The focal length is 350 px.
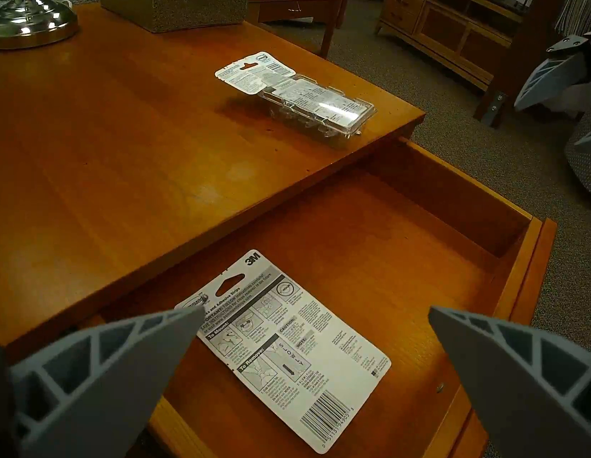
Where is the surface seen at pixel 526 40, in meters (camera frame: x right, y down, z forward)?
(1.352, -1.101, 1.765)

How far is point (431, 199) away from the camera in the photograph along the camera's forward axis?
486 mm

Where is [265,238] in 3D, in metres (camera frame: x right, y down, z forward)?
(-0.034, 0.012, 0.400)

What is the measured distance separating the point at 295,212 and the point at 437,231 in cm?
20.2

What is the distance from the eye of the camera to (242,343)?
28.7 cm

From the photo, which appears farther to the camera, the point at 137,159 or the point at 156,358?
the point at 137,159

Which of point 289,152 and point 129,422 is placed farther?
point 289,152

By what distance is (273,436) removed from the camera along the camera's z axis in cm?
25.7

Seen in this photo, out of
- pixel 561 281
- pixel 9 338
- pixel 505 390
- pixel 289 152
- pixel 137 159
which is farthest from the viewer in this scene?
pixel 561 281

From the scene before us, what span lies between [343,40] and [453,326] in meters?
3.172

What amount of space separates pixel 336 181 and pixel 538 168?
6.333ft

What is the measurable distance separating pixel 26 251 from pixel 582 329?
1.494m

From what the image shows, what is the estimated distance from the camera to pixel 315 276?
375 millimetres

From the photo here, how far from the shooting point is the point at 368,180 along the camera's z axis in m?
0.525

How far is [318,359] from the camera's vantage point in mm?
284

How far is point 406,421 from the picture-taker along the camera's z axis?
0.926 ft

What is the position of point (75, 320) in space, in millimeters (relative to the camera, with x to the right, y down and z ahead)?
(-133, 56, 202)

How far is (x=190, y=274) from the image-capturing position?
1.131ft

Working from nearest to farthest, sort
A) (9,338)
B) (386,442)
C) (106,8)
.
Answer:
(9,338) < (386,442) < (106,8)

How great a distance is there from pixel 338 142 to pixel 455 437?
11.66 inches

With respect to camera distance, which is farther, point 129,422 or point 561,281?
point 561,281

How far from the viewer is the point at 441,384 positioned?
27.6cm

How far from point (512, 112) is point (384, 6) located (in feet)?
5.252
